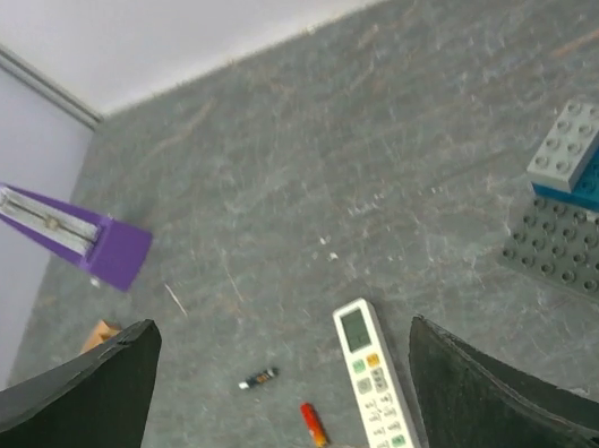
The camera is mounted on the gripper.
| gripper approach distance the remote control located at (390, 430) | 0.067 meters |
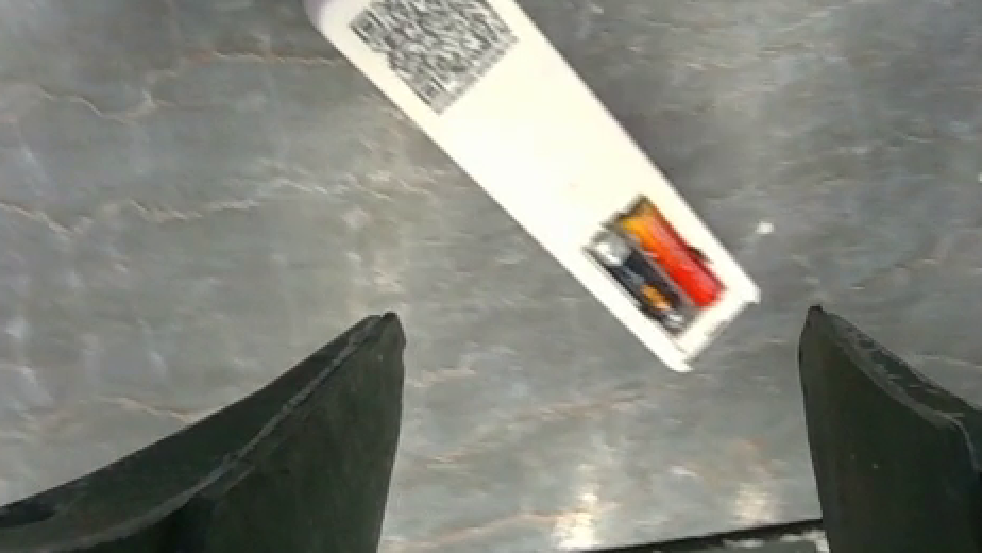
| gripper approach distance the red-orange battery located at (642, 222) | 0.077 meters |
